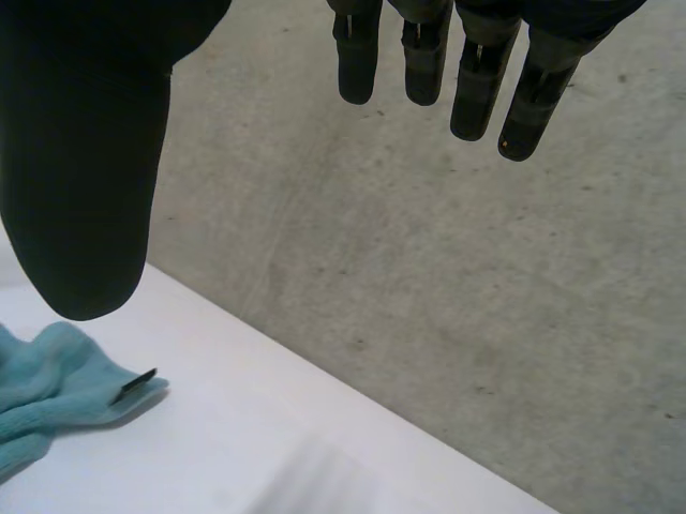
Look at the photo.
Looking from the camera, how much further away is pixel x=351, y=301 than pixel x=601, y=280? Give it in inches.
4.3

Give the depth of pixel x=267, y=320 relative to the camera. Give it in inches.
29.8

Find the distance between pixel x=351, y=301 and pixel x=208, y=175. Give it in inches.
13.6

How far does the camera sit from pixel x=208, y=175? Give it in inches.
30.2

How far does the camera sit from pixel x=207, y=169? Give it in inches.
30.2

